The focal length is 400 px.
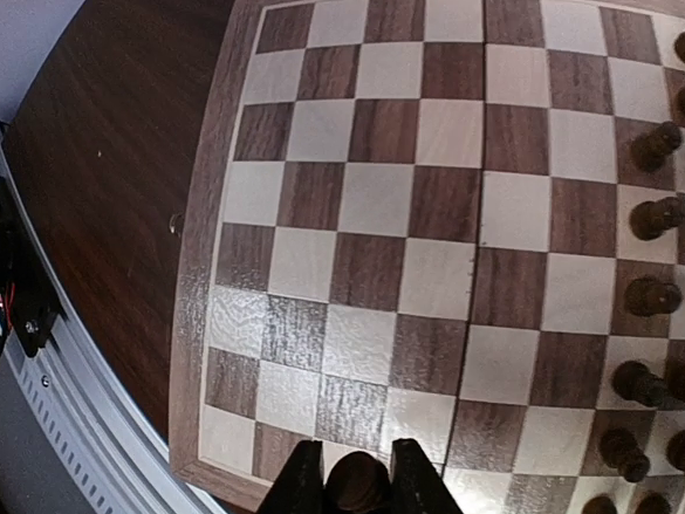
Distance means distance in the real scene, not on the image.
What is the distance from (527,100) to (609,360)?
0.369 feet

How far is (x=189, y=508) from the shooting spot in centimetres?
21.1

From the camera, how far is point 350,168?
0.169 metres

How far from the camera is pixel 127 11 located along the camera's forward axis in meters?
0.272

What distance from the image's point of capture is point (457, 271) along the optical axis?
15.2 cm

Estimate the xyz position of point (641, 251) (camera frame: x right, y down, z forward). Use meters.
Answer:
(0.120, -0.001, 0.129)

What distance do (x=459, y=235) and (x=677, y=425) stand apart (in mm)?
131

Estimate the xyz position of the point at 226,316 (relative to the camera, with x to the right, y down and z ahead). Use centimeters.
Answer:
(-5.5, 2.8, 18.2)

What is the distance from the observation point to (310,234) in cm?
17.2

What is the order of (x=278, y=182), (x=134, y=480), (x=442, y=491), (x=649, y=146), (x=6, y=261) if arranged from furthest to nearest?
(x=6, y=261), (x=134, y=480), (x=278, y=182), (x=649, y=146), (x=442, y=491)

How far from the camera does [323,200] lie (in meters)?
0.171

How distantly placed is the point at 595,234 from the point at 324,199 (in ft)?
0.376

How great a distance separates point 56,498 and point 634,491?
17.08 inches

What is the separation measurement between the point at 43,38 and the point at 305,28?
0.355 m

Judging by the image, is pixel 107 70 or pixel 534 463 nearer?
pixel 534 463

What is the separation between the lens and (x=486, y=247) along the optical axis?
14.9 centimetres

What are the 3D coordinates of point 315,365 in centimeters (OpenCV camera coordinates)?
(-1.2, 4.7, 16.7)

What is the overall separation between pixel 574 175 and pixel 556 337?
0.215ft

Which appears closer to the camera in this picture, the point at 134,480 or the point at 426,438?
the point at 426,438

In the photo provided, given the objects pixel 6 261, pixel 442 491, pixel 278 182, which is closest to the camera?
pixel 442 491

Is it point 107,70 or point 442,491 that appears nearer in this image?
point 442,491

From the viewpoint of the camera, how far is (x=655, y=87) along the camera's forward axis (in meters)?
0.128

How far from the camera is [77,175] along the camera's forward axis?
0.870 feet
